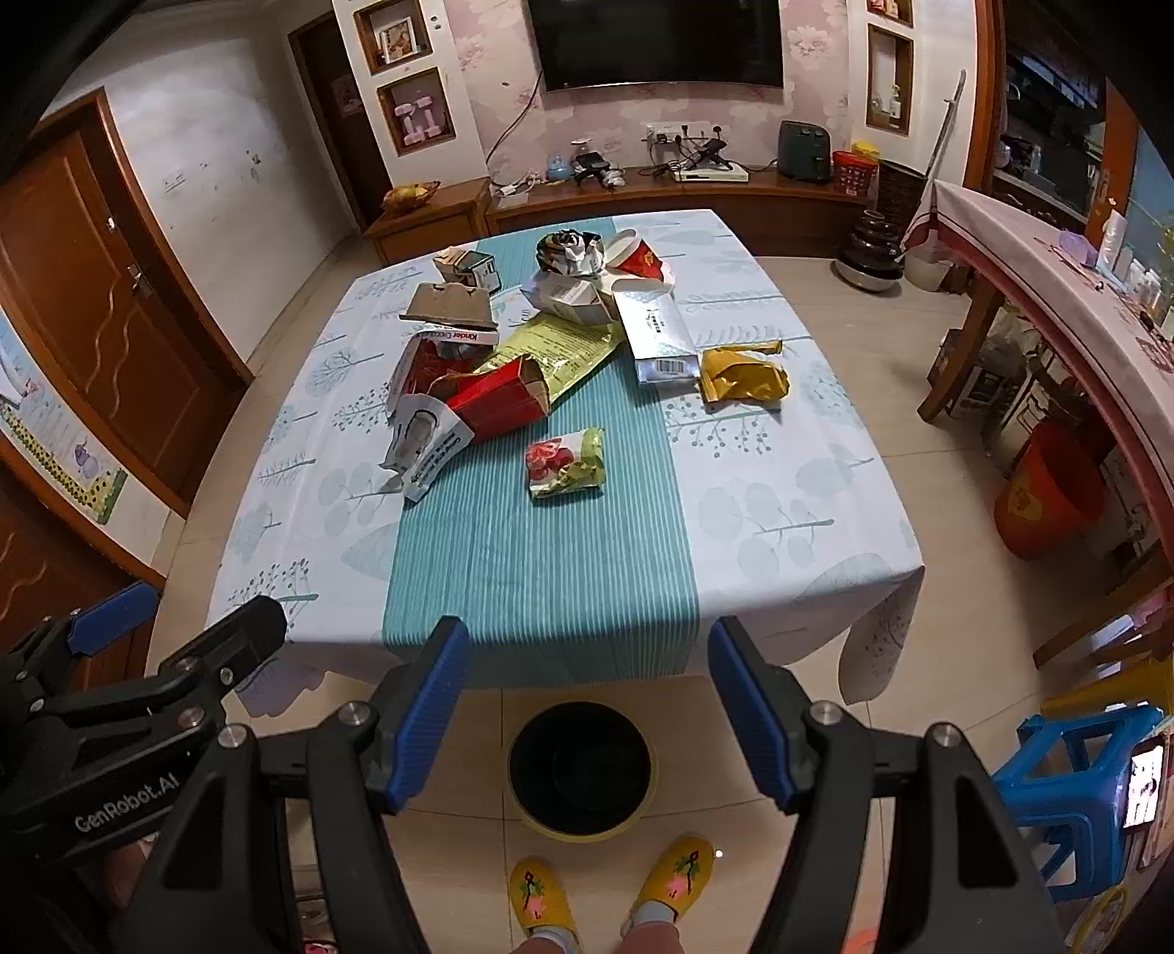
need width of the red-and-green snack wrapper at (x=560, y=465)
about 5.8 centimeters
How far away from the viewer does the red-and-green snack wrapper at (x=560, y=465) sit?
about 33.0 centimeters
